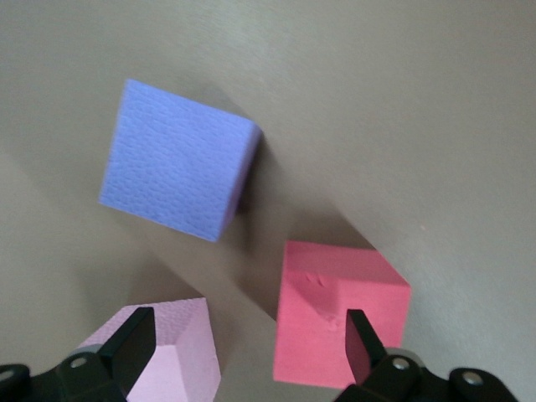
1. How far is the fingertip position from the loose red cube at [338, 322]?
Approx. 4.4 centimeters.
